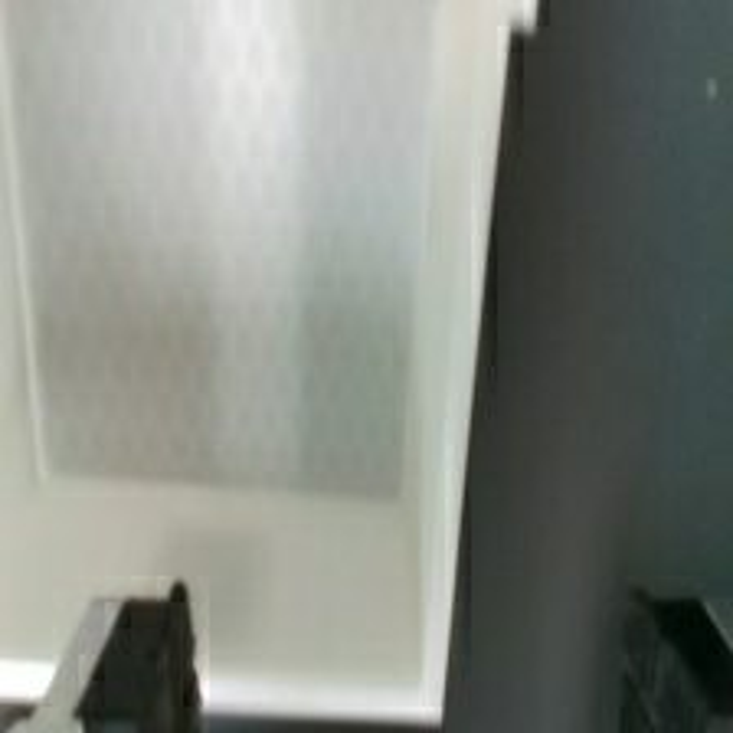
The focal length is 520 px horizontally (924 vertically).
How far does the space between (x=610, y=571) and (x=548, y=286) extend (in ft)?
0.192

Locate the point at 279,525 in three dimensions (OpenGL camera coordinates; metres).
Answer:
(-0.025, -0.025, -0.140)

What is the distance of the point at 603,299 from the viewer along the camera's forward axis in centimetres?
13.9

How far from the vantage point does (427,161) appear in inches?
5.02

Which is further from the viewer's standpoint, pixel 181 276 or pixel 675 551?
pixel 675 551

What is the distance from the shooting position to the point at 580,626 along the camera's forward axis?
16.3 cm

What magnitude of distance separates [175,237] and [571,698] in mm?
145

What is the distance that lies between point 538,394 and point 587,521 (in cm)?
3.0

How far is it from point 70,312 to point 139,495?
0.032 meters

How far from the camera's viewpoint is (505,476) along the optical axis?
0.150 metres

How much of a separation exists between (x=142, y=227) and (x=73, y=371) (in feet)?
0.098

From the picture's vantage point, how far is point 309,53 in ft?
0.397

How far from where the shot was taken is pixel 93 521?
13.6cm

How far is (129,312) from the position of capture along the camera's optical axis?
0.132 metres

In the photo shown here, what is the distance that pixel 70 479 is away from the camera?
0.141 meters

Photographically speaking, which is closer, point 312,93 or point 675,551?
point 312,93

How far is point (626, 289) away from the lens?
0.455 feet

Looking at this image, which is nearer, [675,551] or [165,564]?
[165,564]

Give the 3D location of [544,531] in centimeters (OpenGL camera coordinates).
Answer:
(5.2, -2.9, -15.4)

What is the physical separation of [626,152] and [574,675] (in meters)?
0.094

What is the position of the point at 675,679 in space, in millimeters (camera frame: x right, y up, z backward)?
(42, -25, -72)
